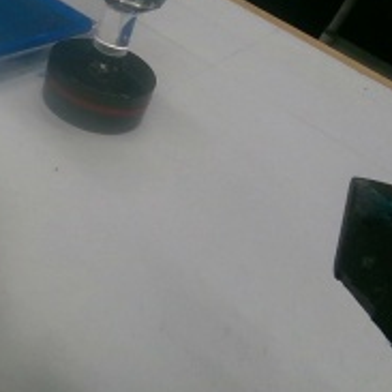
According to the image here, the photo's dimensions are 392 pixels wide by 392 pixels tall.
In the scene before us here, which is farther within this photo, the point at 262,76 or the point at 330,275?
the point at 262,76

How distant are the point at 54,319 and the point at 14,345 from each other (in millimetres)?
15

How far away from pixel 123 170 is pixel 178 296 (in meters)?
0.07

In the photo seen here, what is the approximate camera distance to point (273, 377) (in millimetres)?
157

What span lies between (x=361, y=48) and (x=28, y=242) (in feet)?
5.53

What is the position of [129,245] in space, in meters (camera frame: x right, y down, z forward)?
(-0.025, 0.018, 0.172)

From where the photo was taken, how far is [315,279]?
20.2 cm

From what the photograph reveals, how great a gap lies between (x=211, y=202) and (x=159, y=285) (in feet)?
0.19

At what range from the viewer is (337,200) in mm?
255

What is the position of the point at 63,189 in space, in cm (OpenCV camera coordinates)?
(-5.2, -0.3, 17.8)

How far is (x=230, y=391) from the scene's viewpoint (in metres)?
0.15

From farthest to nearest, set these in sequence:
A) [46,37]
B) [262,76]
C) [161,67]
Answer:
[262,76] → [161,67] → [46,37]

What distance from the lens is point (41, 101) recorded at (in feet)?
0.70

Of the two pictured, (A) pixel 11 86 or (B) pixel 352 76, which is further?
(B) pixel 352 76

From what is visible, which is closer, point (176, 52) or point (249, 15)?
point (176, 52)

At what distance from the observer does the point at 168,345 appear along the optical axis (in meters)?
0.15

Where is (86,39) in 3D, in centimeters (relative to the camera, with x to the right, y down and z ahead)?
(-5.3, -7.6, 21.9)

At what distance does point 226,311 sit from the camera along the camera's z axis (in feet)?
0.55

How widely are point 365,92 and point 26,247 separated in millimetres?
323

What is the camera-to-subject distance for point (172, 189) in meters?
0.21

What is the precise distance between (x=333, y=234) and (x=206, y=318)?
0.308ft

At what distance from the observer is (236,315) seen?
0.17m

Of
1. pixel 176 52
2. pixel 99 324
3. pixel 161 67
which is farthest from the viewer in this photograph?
pixel 176 52
